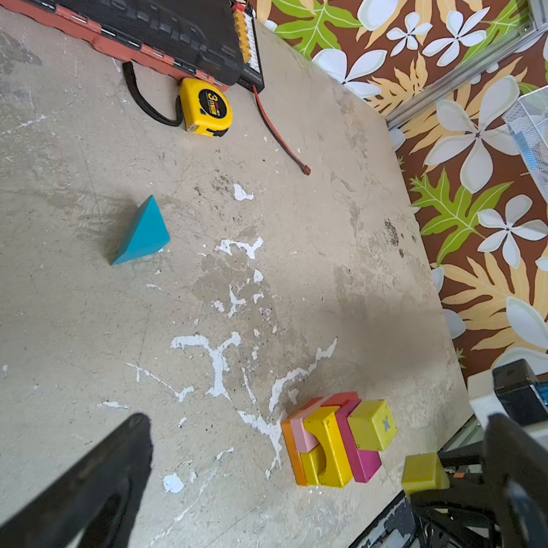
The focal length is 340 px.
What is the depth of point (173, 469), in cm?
25.8
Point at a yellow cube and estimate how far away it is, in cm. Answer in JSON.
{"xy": [371, 419], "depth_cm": 29.3}
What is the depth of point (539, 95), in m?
0.697
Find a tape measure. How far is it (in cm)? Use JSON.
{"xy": [208, 114], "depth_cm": 37.2}
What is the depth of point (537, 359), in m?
0.714
